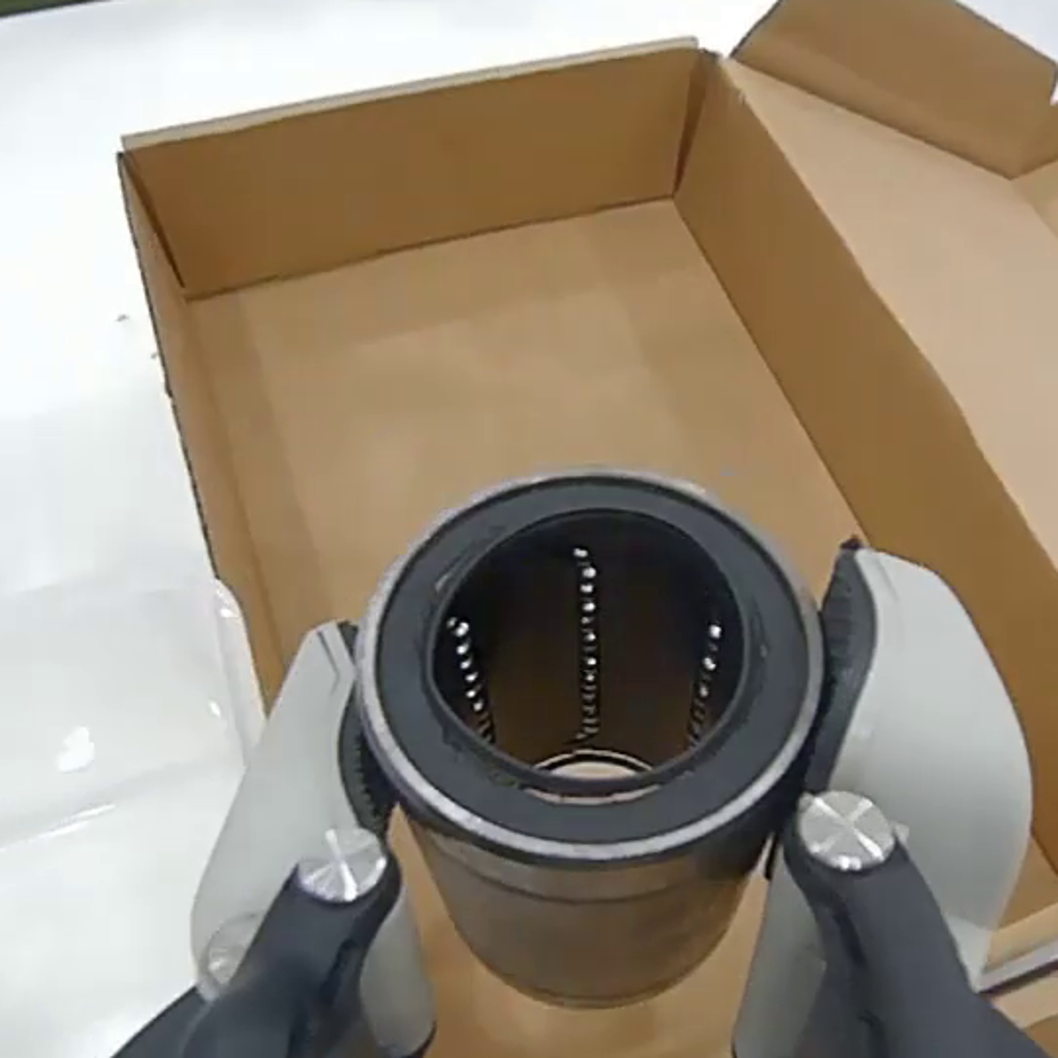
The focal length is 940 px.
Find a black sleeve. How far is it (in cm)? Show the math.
Pixel: (582, 823)
Endpoints: (409, 817), (819, 634)
Size in the image = √((819 - 409)² + (817 - 634)²) = 449 px
Actual size ≈ 5.1 cm
Depth = focal length · actual size / size in the image = 940 · 5.1 / 449 = 10.7 cm
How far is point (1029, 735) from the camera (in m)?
0.278
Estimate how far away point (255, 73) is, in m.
0.410
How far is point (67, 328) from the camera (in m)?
0.342
